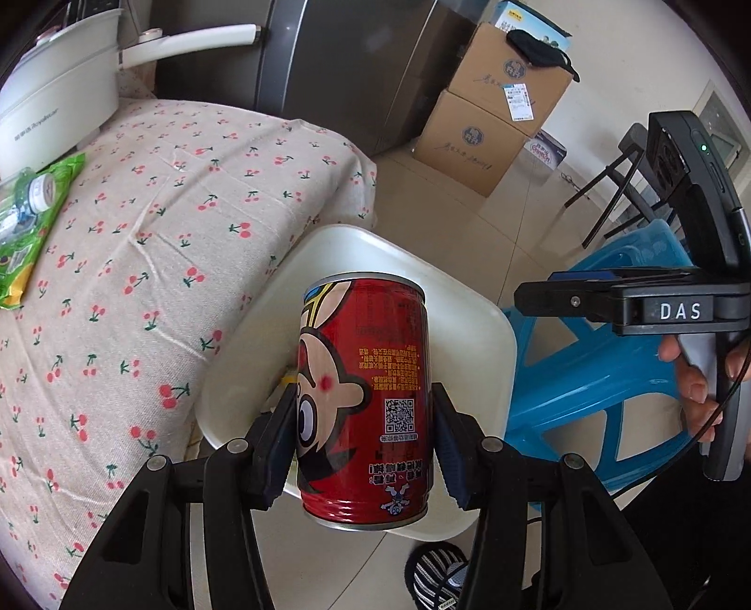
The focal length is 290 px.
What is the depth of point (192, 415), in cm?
13.2
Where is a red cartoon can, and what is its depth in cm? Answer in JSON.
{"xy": [364, 407], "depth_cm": 8.5}
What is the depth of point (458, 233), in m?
0.807
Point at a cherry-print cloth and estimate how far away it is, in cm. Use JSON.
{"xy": [188, 202], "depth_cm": 17.0}
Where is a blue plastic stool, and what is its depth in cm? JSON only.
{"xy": [603, 369], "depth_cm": 25.2}
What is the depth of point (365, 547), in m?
0.346
